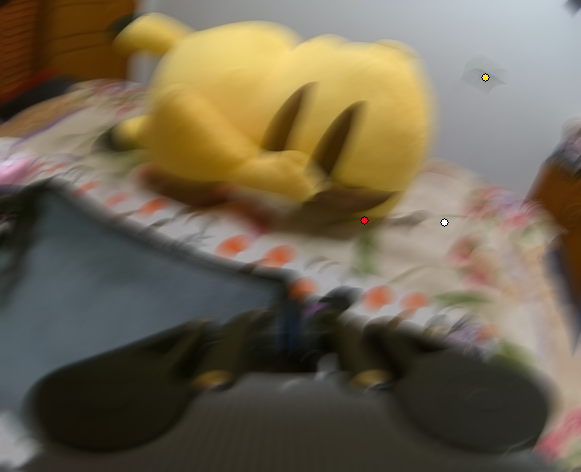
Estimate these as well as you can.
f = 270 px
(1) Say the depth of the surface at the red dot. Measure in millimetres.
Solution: Approximately 338 mm
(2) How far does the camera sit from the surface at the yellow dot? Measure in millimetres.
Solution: Approximately 867 mm
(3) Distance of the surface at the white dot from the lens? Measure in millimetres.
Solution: Approximately 396 mm
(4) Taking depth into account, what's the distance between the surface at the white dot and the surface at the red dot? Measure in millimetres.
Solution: Approximately 170 mm
